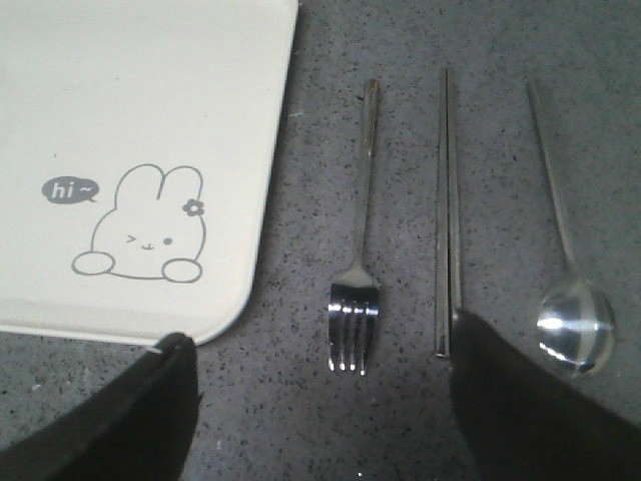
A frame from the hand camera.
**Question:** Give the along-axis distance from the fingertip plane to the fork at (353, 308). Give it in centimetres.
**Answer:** 11.9 cm.

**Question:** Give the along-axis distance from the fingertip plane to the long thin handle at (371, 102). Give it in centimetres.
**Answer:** 22.0 cm.

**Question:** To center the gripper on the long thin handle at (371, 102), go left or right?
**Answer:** From what I can see, right.

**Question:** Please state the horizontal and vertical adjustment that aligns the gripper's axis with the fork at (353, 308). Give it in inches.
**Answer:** It's 0.5 in to the right and 2.1 in down.

